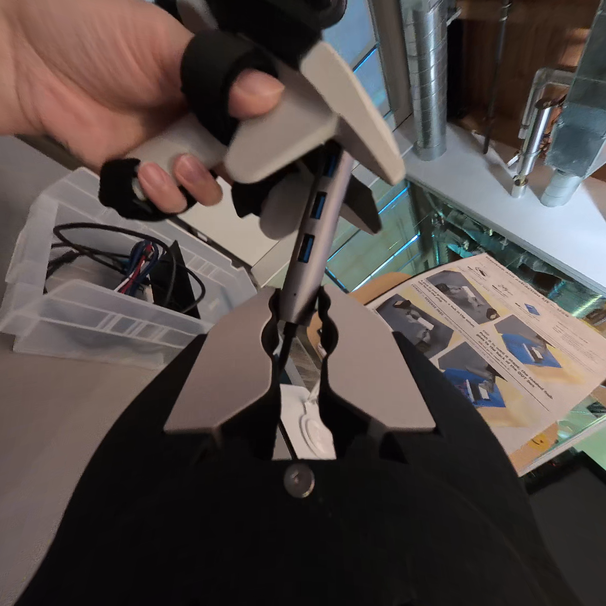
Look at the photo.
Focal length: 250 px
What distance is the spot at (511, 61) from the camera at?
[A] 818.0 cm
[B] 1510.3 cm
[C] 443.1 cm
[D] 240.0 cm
D
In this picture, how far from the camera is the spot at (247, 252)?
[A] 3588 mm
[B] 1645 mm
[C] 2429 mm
A
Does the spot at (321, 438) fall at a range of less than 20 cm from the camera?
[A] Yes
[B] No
B
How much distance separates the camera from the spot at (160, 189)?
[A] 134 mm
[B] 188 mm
A
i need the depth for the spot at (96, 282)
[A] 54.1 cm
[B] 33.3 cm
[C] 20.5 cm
B
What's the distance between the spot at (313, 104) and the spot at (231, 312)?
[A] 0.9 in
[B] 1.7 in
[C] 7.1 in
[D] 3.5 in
D
